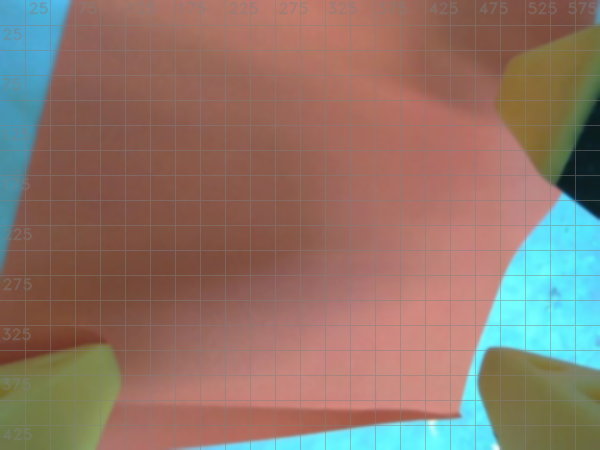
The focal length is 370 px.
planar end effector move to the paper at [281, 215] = left: 0 inches, then up: 1 inch
